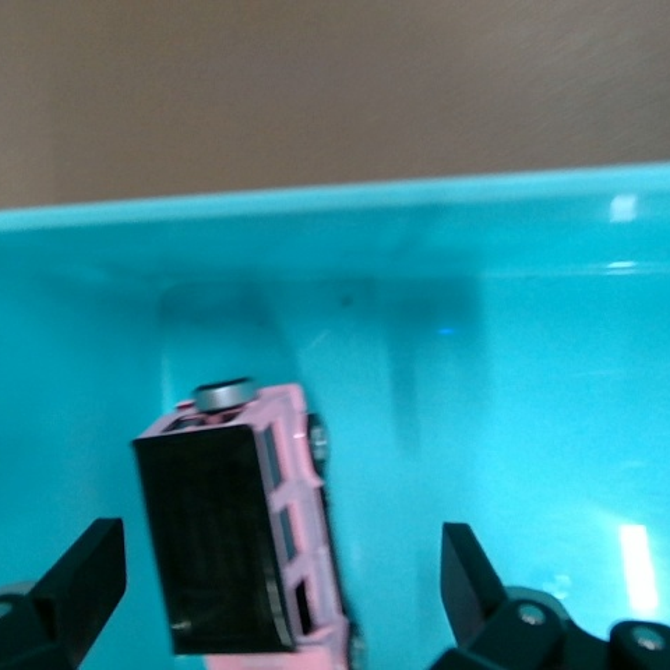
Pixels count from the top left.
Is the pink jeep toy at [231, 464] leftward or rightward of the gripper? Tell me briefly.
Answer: left
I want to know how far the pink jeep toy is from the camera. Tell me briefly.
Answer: It's about 6.1 inches away.
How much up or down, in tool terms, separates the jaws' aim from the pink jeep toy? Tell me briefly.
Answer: You need 0.9 inches up.
